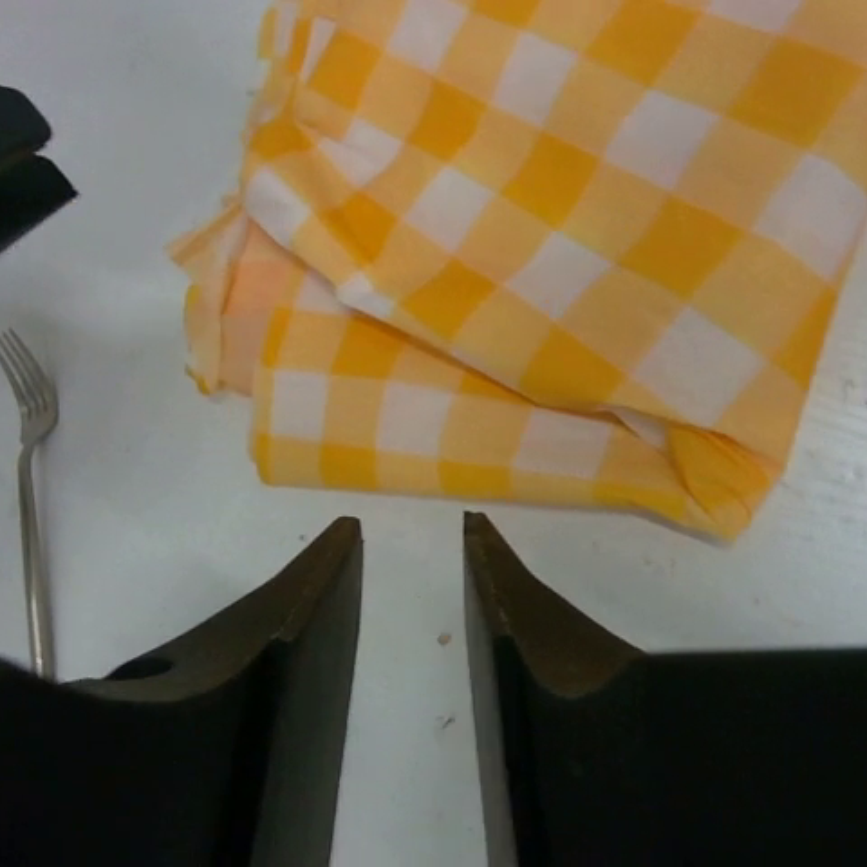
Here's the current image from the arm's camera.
Determine whether the cloth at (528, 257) or the steel fork is closer to the gripper's fingertip.
The cloth
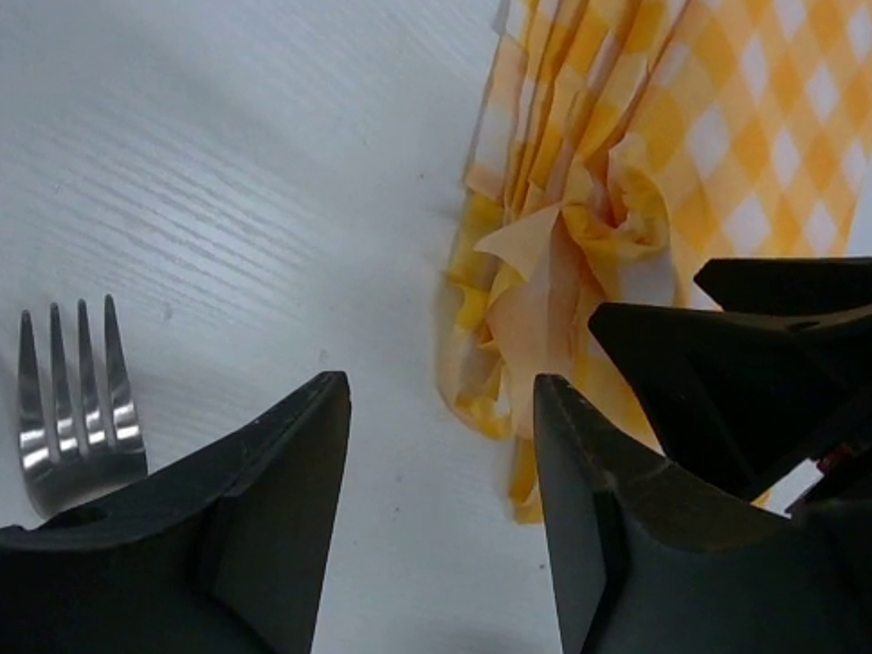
Determine whether the steel fork or the cloth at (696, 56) is closer to the gripper's fingertip.
The steel fork
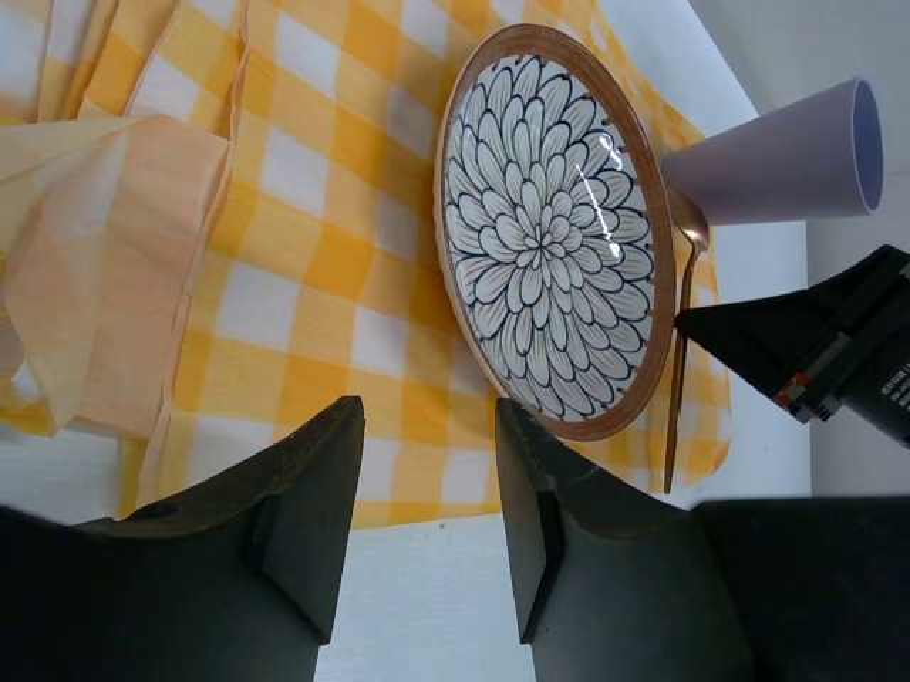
Determine whether the plate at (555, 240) or the purple cup is closer to the gripper's fingertip.
The plate
